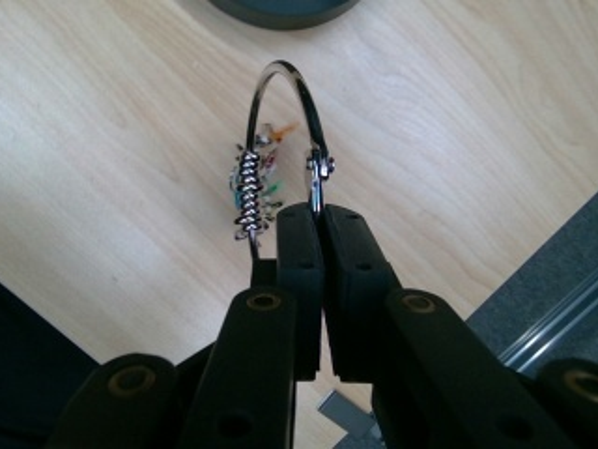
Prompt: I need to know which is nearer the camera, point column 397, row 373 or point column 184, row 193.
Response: point column 397, row 373

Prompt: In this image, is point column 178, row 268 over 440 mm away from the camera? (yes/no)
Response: no

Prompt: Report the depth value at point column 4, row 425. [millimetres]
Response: 297

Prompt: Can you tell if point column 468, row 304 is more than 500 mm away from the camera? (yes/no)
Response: no

